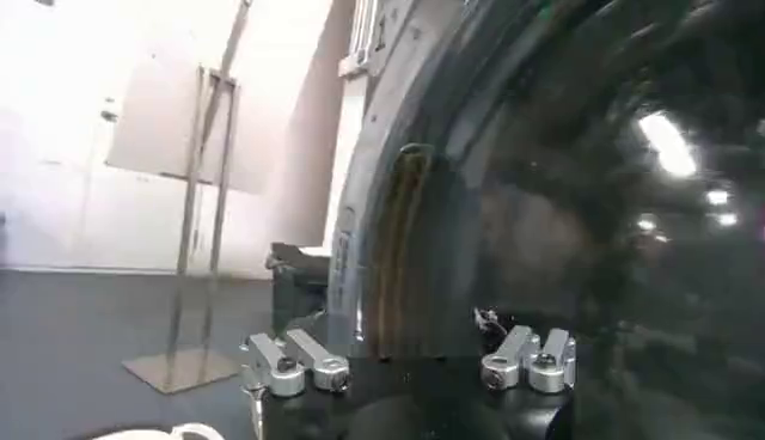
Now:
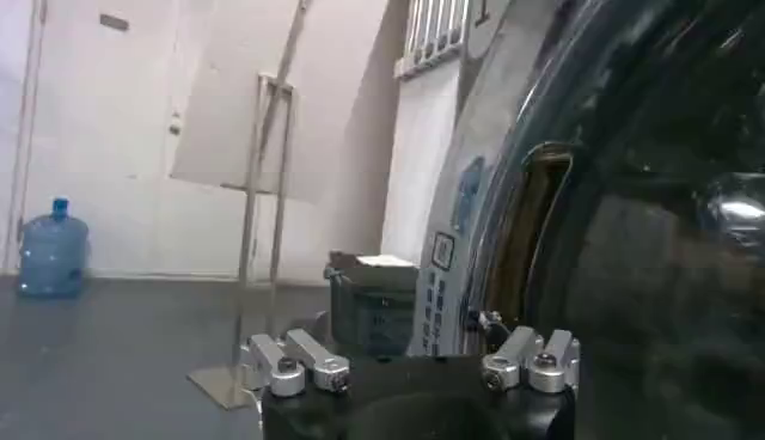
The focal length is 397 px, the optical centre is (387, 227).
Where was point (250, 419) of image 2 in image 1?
[188, 402]
